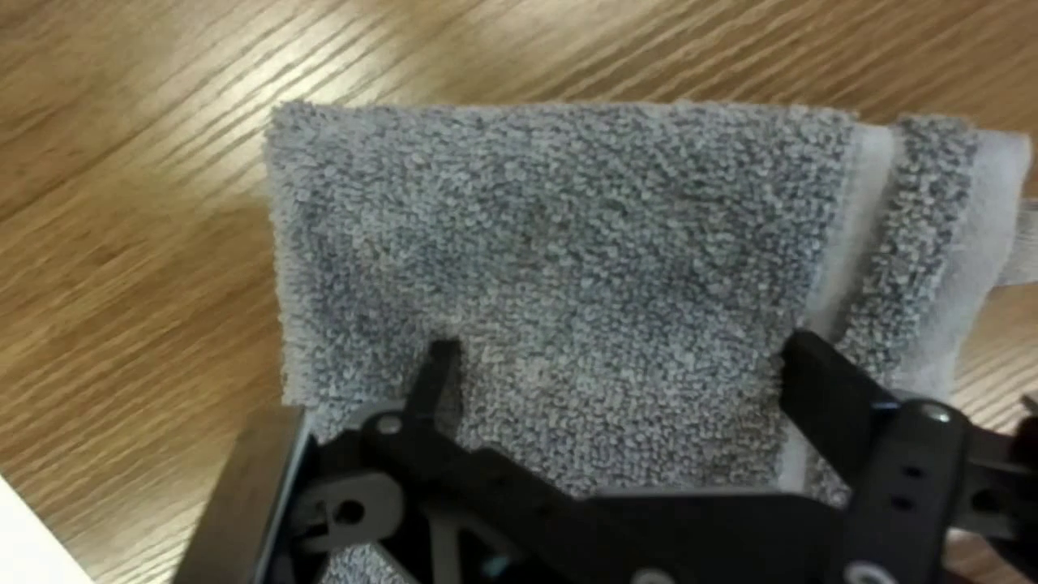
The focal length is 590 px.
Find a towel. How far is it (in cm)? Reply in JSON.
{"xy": [568, 202], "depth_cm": 15.3}
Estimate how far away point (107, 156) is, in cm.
16.8
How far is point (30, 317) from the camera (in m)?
0.176
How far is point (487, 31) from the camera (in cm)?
16.1
